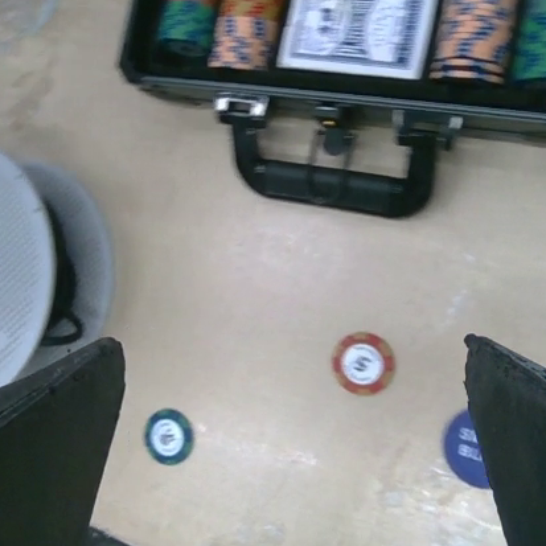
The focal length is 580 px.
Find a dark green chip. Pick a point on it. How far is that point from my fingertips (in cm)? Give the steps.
Where the fingertips would meet: at (291, 354), depth ≈ 14.8 cm
Dark green chip: at (168, 435), depth ≈ 41.9 cm
Ahead = object depth − fingertip depth = 41.9 − 14.8 = 27.1 cm
Right of the fingertips ≈ -9.4 cm
Down from the fingertips ≈ 10.8 cm
Total distance = √(ahead² + right² + down²) = √(27.1² + (-9.4)² + 10.8²) = 30.6 cm
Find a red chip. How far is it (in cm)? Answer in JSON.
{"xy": [364, 364], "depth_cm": 37.3}
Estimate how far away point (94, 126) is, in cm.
46.3
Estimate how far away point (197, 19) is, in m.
0.388
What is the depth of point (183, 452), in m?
0.415
